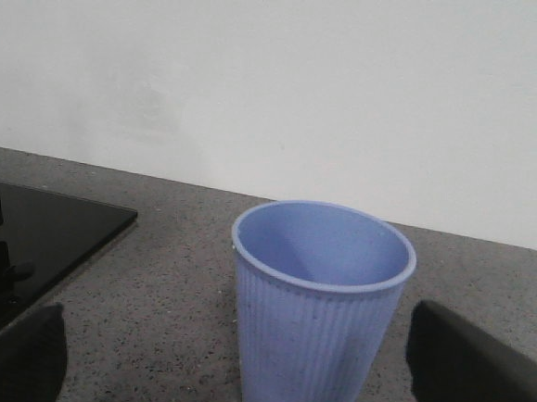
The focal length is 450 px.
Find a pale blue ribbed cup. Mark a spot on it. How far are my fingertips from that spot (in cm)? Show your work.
Where the fingertips would meet: at (246, 335), depth ≈ 11.7 cm
Pale blue ribbed cup: at (324, 269), depth ≈ 24.2 cm
Forward = object depth - fingertip depth = 24.2 - 11.7 = 12.5 cm
Right of the fingertips ≈ 4.2 cm
Down from the fingertips ≈ -0.2 cm
Distance = sqrt(forward^2 + right^2 + down^2) = sqrt(12.5^2 + 4.2^2 + (-0.2)^2) = 13.2 cm
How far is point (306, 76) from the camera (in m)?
0.450
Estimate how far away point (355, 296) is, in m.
0.173
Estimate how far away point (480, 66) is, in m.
0.404
